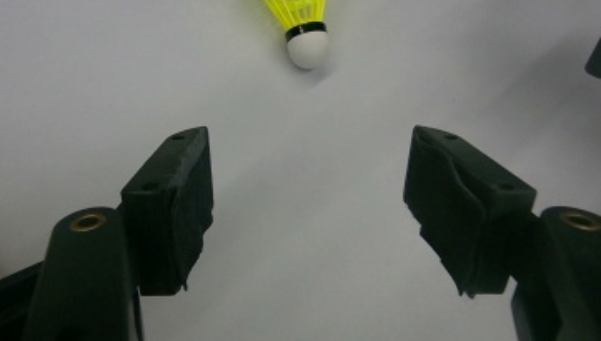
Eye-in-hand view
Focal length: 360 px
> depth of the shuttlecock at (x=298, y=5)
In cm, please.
About 22.0 centimetres from the camera.
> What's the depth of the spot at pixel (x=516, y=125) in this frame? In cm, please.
The spot at pixel (x=516, y=125) sits about 26.2 centimetres away.
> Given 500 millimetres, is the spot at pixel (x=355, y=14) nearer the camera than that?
Yes
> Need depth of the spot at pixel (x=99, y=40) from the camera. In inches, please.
Somewhere near 8.8 inches.
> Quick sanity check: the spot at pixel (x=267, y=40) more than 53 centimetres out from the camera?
No
